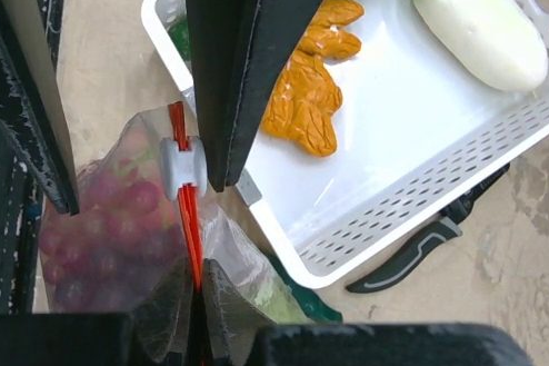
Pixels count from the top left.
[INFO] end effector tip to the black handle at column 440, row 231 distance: 30 centimeters
